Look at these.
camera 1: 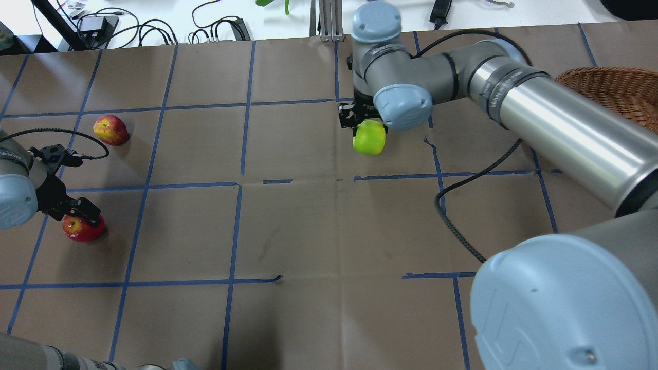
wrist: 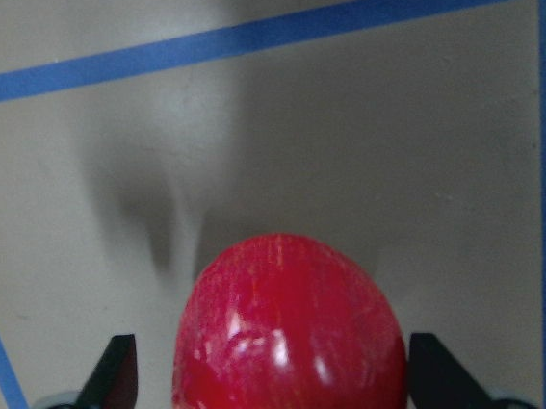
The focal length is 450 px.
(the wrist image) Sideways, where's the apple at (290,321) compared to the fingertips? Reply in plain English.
Roughly 0.2 cm right for the apple at (290,321).
